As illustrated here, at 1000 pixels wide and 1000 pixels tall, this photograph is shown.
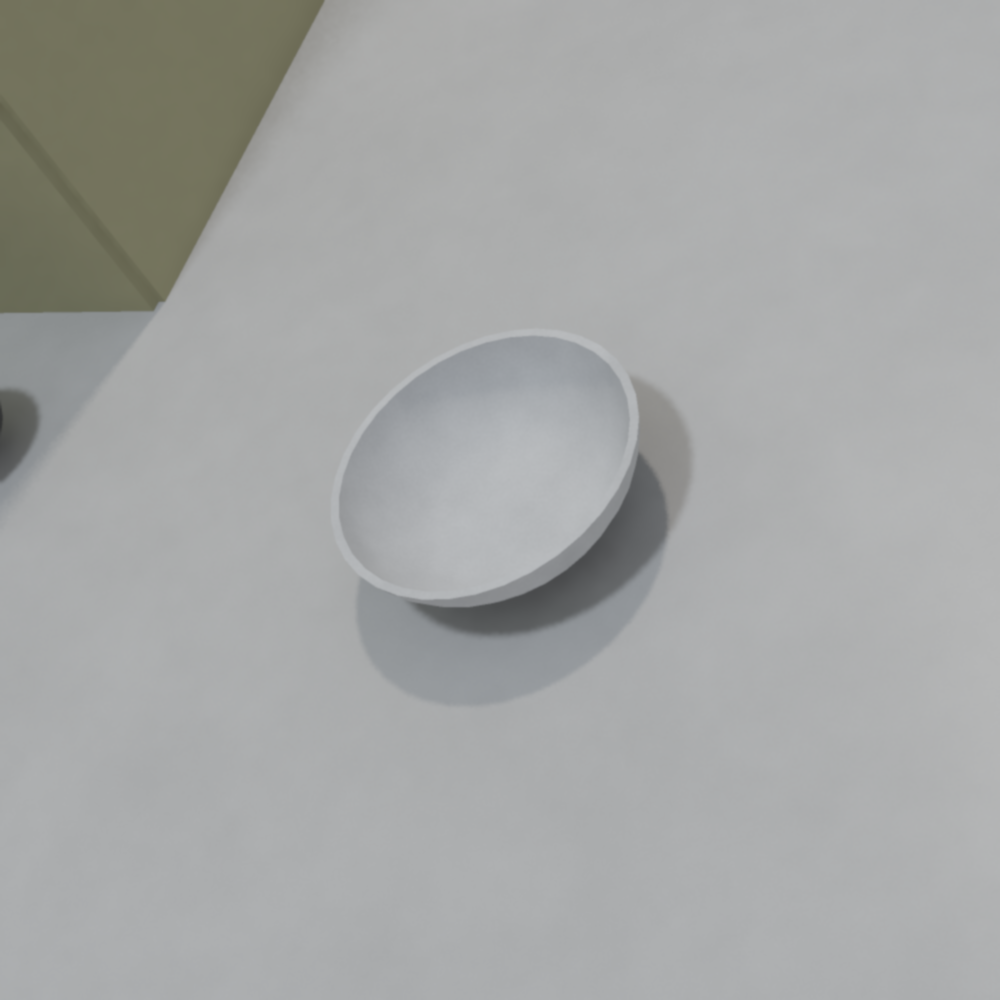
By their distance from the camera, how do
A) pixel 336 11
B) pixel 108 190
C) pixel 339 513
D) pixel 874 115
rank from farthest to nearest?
pixel 336 11 → pixel 108 190 → pixel 874 115 → pixel 339 513

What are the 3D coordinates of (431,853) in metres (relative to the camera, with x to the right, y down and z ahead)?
(-0.021, 0.107, 0.659)

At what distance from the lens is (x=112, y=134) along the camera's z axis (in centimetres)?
85.1

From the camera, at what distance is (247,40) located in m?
0.921

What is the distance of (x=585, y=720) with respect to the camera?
2.180 ft

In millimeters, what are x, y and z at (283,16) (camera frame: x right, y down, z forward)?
(-94, -210, 942)

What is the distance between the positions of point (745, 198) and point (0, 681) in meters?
0.320

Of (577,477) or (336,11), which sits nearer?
(577,477)

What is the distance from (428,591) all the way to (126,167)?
0.890 ft

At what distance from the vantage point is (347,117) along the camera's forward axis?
2.973 feet

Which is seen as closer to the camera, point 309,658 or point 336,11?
point 309,658

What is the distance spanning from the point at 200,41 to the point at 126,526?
0.714 feet

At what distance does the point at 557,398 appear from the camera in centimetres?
73.6

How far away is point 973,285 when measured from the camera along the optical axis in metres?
0.705

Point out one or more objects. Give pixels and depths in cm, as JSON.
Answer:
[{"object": "bowl", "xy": [488, 469], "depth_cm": 74.1}]

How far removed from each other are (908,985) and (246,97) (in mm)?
510

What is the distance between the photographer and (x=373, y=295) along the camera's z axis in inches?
32.65

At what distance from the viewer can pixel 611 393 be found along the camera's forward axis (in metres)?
0.714
